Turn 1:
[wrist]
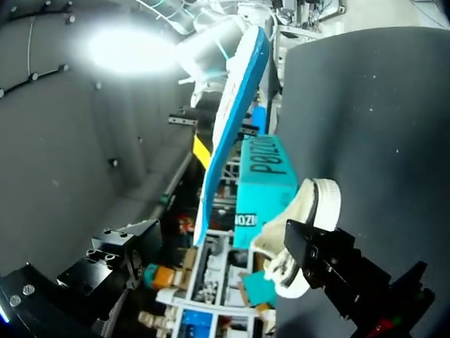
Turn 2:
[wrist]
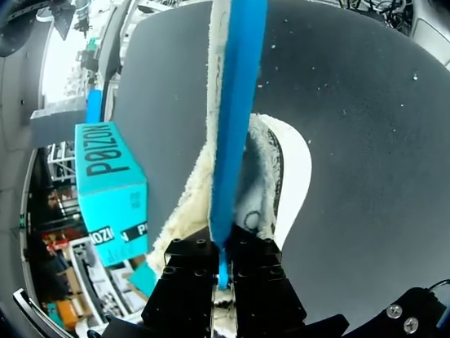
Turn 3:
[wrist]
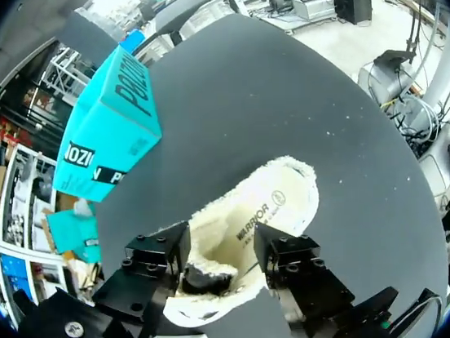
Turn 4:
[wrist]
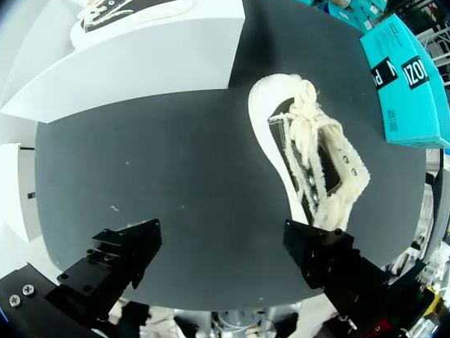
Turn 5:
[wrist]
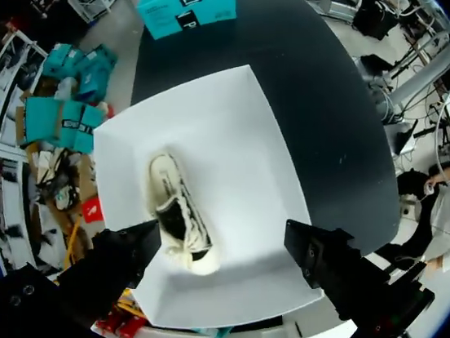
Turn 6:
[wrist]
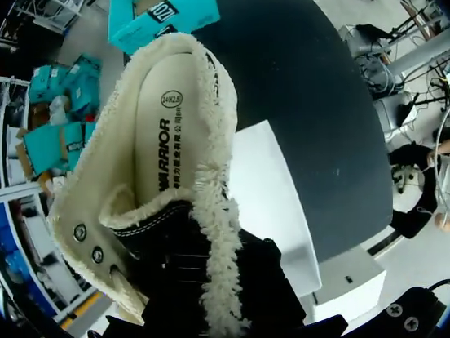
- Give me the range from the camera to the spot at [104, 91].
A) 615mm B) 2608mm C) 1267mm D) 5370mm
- C)
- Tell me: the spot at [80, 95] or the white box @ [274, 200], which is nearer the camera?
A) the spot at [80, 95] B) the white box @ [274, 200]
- B)
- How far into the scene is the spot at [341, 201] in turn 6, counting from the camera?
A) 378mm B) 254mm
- A)
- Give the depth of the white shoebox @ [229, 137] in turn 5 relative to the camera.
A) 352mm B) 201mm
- A)
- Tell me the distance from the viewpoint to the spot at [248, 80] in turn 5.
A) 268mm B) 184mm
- A)
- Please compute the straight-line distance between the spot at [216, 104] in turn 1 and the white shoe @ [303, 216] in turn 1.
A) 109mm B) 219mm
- B)
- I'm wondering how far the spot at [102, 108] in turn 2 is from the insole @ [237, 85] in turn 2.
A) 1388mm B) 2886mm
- A)
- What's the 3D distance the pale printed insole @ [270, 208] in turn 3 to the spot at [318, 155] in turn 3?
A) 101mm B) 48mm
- A)
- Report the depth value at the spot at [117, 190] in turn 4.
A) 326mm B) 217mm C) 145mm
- B)
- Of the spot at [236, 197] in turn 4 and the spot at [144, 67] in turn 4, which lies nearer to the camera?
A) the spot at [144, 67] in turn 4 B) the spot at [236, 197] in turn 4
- A)
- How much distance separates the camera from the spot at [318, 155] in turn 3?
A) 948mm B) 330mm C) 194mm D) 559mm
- C)
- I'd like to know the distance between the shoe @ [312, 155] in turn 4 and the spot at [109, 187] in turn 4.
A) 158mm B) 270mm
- B)
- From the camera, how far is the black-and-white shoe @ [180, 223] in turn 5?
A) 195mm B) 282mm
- B)
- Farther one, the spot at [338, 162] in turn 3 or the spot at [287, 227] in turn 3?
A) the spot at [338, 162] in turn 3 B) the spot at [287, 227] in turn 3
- A)
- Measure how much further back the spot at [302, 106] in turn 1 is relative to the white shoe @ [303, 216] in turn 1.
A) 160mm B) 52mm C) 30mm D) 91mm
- A)
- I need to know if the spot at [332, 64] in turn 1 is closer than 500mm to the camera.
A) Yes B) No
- A)
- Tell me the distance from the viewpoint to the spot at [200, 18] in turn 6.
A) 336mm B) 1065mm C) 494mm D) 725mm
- A)
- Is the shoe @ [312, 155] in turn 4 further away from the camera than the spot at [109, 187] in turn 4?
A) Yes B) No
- B)
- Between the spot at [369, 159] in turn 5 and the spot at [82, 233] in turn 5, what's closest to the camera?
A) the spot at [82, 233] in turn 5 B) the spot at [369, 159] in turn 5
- B)
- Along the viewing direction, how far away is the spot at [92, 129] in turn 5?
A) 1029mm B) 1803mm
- A)
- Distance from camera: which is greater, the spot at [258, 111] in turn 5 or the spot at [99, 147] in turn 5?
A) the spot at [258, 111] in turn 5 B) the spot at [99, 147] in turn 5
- A)
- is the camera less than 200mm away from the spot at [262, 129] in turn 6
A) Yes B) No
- B)
